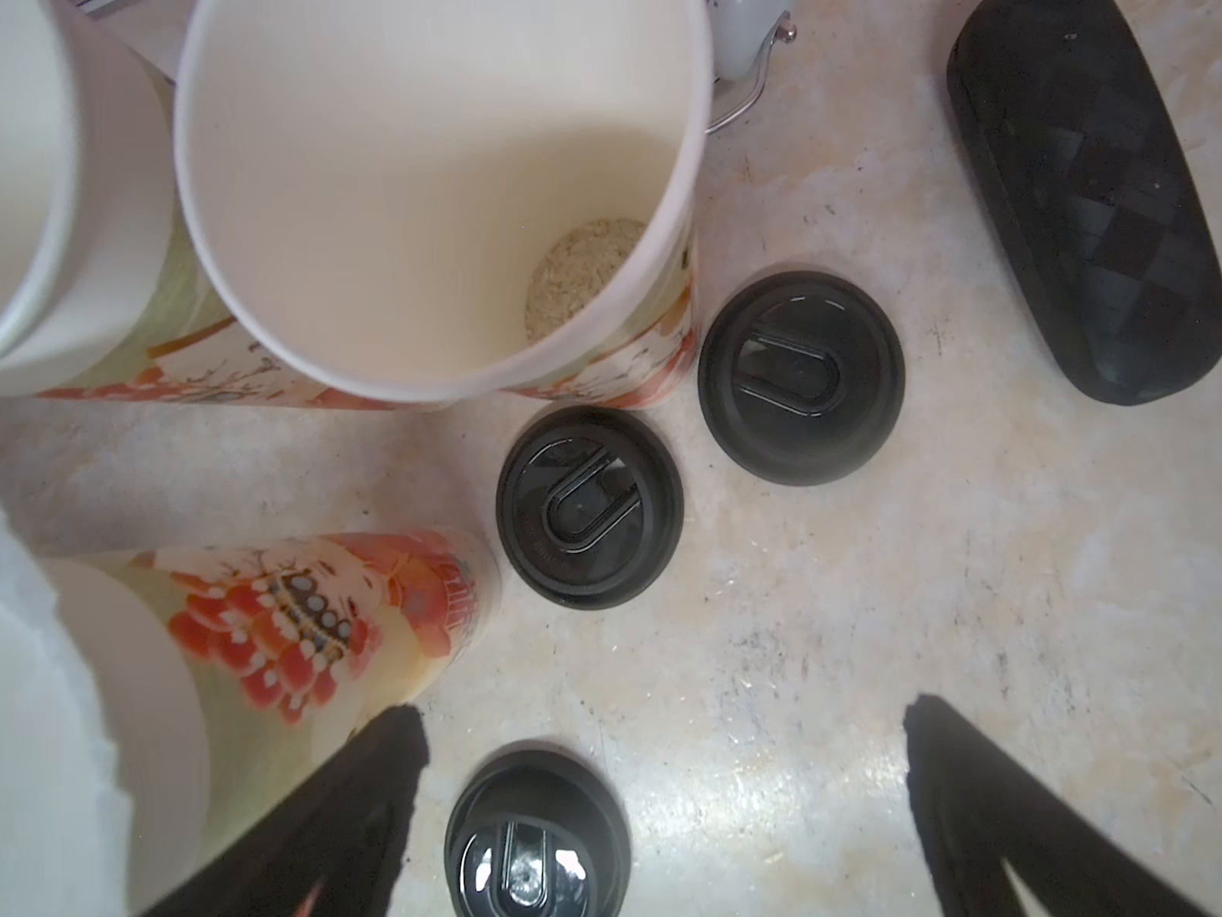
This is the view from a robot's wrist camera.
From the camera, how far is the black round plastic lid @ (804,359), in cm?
Estimated at 22.2 centimeters.
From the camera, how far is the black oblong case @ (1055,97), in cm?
Estimated at 19.3 centimeters.
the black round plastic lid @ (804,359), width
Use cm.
Around 8.7 centimeters across.
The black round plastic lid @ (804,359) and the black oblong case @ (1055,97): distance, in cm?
12.6 centimeters or so.
